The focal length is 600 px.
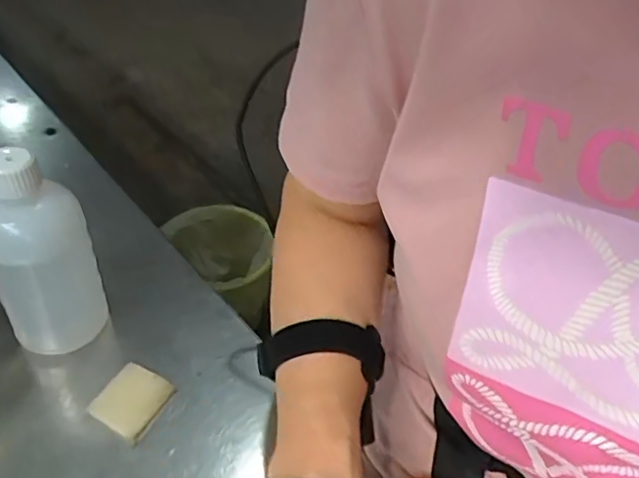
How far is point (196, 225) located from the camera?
4.752ft

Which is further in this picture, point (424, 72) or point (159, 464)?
point (159, 464)

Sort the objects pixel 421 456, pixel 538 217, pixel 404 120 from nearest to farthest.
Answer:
1. pixel 538 217
2. pixel 404 120
3. pixel 421 456

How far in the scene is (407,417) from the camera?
1.377 ft

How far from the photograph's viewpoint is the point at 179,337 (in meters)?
0.531

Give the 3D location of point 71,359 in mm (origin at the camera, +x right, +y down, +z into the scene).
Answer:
(-211, 103, 508)

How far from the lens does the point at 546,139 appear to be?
8.69 inches

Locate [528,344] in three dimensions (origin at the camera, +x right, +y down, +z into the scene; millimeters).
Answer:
(91, 46, 260)

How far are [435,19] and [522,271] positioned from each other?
10.7 cm

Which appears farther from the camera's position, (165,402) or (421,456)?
(165,402)

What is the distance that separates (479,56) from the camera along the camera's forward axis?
0.728ft

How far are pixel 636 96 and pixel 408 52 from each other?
94mm

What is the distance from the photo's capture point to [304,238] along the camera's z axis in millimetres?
386

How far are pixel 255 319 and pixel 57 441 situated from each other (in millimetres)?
890

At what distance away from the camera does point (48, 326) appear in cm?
47.4

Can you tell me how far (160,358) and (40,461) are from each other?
4.55 inches

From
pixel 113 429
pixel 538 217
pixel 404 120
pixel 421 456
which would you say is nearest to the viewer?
pixel 538 217

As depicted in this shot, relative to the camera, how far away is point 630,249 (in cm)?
22.5

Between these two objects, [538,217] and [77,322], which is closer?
[538,217]

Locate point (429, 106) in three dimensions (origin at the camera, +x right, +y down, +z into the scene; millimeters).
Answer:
(45, -54, 242)

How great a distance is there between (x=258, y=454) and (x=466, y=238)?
10.71 inches

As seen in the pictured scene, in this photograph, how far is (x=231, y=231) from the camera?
1477mm
